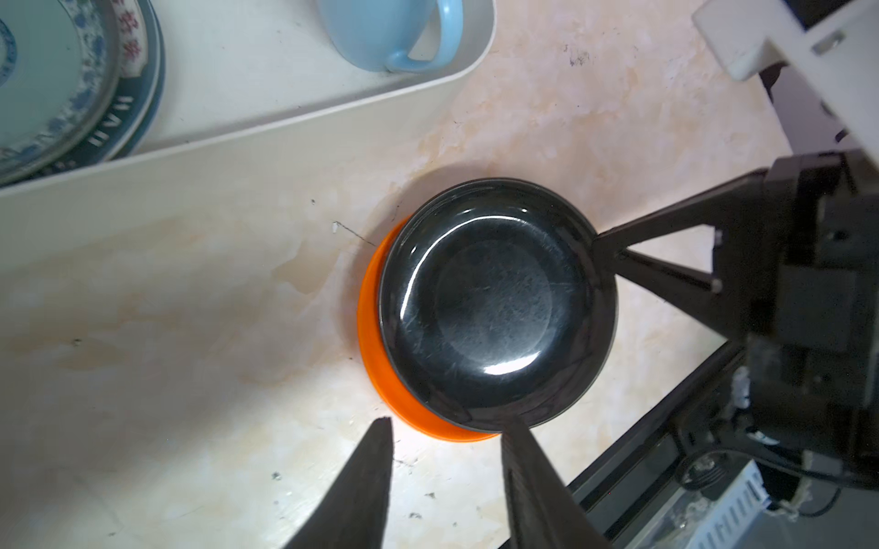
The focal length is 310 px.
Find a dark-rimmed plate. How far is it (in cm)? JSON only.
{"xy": [499, 300], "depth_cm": 20.7}
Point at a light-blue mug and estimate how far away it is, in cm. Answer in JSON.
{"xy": [373, 29], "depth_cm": 18.7}
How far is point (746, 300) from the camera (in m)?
0.14
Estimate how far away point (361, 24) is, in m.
0.19
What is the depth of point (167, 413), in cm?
16.9
